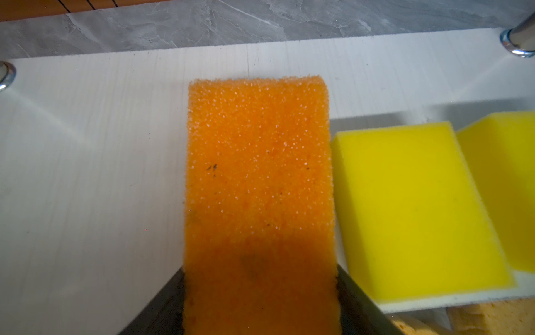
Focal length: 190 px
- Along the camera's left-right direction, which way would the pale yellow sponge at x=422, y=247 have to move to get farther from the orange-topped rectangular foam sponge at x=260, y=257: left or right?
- Right
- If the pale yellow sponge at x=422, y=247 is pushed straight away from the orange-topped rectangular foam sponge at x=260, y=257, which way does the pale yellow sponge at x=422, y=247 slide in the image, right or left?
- Right
